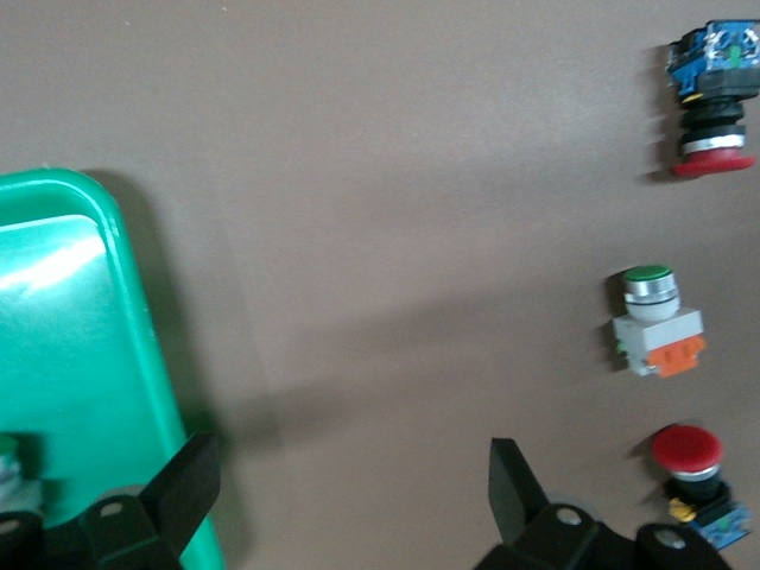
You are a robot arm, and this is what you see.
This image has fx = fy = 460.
Moving the orange block at (x=677, y=356) horizontally to reach the green tray at (x=88, y=404): right or left?
left
To widen the gap from the orange block at (x=677, y=356), which vertical direction should the gripper move in the picture?
down
